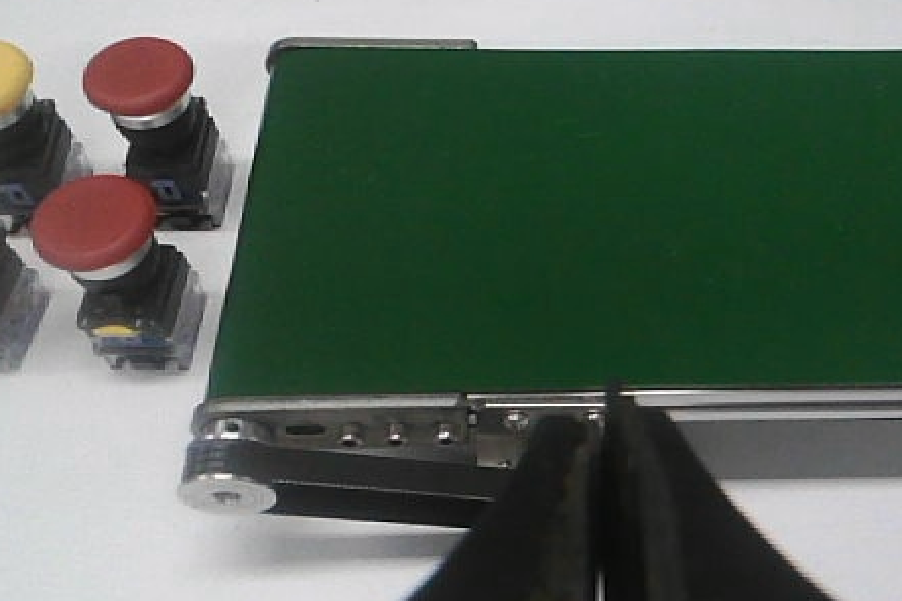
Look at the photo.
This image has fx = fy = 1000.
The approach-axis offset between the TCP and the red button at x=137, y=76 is 10.8 inches.
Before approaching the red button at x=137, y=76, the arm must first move 6.5 inches to the left and 0.1 inches up.
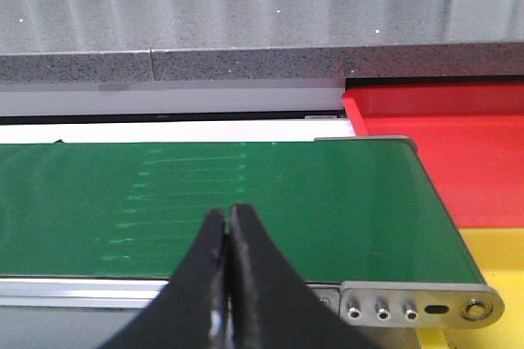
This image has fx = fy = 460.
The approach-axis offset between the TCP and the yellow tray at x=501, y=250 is 6.6 inches.
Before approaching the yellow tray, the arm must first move 7.4 inches to the right and 5.0 inches down.
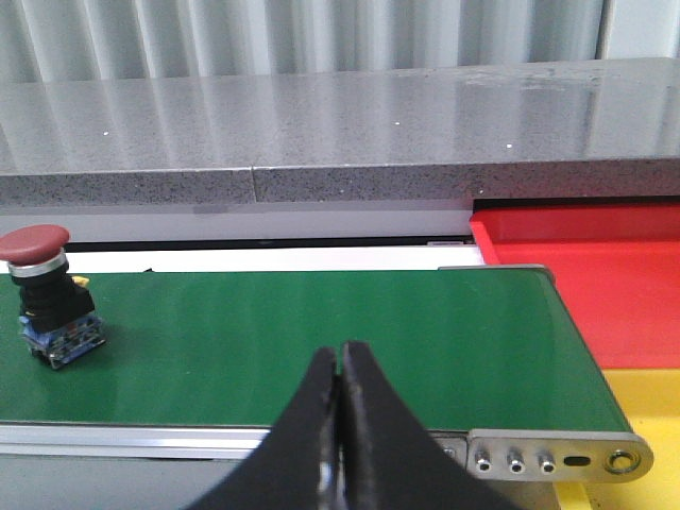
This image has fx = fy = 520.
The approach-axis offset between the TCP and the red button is 6.4 inches.
